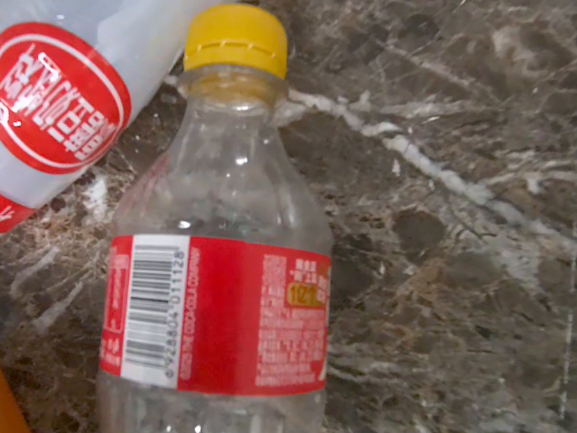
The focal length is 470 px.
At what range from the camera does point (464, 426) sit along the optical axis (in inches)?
6.18

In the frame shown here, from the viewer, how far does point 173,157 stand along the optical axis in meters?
0.122

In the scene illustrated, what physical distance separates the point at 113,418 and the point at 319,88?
122 mm

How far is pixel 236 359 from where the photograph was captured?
0.099m

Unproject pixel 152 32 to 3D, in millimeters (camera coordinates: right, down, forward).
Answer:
(-39, -48, 131)

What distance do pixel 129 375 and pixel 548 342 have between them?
0.433ft

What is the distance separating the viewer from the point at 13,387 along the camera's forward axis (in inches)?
6.11

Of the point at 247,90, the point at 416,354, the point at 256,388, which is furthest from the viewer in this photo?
the point at 416,354

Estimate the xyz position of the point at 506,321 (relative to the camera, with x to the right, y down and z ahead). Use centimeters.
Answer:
(6.8, 3.2, 16.2)

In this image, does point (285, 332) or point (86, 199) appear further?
point (86, 199)

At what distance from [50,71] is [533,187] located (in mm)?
153

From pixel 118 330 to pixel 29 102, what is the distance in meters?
0.065

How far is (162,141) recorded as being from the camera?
167 millimetres

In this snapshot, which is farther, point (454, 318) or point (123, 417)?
point (454, 318)

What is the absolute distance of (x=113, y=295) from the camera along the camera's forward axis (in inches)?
4.32

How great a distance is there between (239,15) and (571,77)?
0.377 feet

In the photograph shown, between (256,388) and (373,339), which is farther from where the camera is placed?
(373,339)

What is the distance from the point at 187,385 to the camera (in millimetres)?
97

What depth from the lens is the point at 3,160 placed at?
0.409 ft

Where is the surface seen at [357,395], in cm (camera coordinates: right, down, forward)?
(2.1, 5.6, 15.7)

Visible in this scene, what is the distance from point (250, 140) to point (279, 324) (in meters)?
0.046

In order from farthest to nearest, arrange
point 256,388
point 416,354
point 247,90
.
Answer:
point 416,354 > point 247,90 > point 256,388

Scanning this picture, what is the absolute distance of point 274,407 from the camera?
0.346 ft
